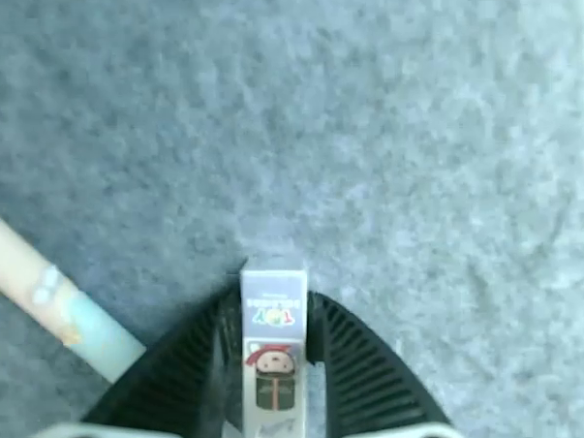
(1) How far from the camera would you say the small rectangular eraser at (273, 327) is?
Options: 33.4 cm | 23.0 cm | 10.8 cm | 15.8 cm
Solution: 10.8 cm
(2) How far away does the surface at (174, 159) sit from the point where this was shot?
Options: 49.5 cm | 105.9 cm | 10.8 cm | 23.1 cm
Solution: 10.8 cm
(3) The surface at (92, 343) is how far from the camera?
Options: 11.3 cm | 41.6 cm | 21.7 cm
Solution: 11.3 cm
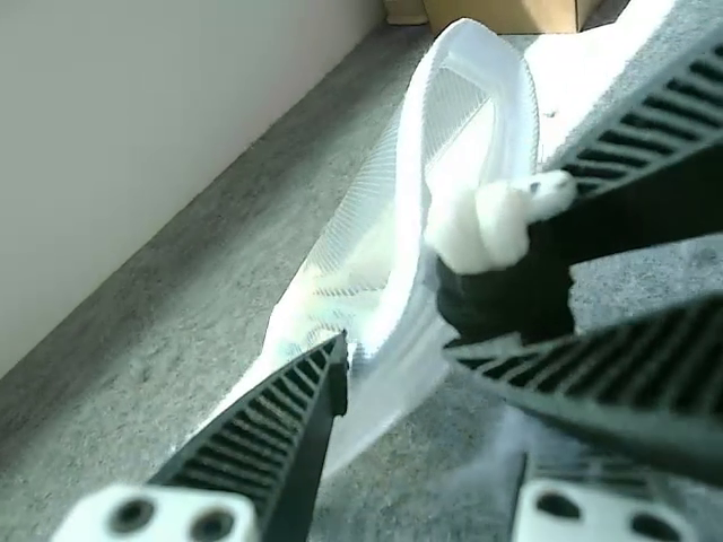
(4) How far from the camera would you say the surface at (357, 17) is?
Options: 57.3 cm | 26.5 cm
Solution: 57.3 cm
(5) How far away does the white wall at (137, 136) sit from the point where this was shot?
Options: 23.0 cm | 6.3 cm | 43.9 cm | 12.0 cm
Solution: 43.9 cm
(6) The surface at (548, 132) is how far from the camera?
Options: 37.7 cm | 21.5 cm
Solution: 37.7 cm
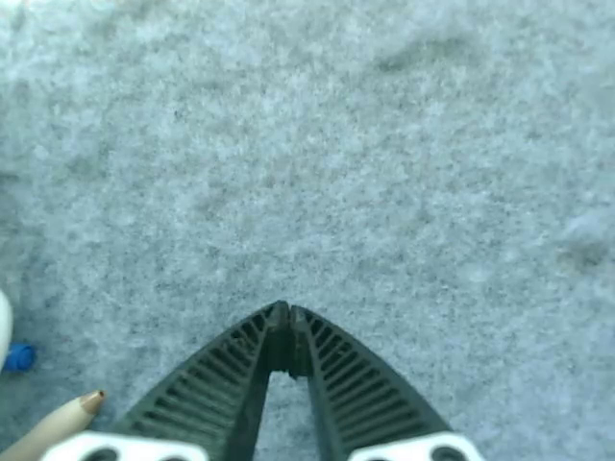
(7) How far from the camera would you say the surface at (231, 41) is?
Options: 33.1 cm | 15.6 cm | 10.7 cm | 22.7 cm
Solution: 15.6 cm
(8) How far away does the surface at (578, 58) sit from the point where this was shot?
Options: 3.3 cm | 5.4 cm | 14.4 cm | 8.8 cm
Solution: 14.4 cm
(9) The surface at (322, 129) is how far from the camera?
Options: 22.0 cm | 9.9 cm | 6.6 cm | 14.8 cm
Solution: 14.8 cm
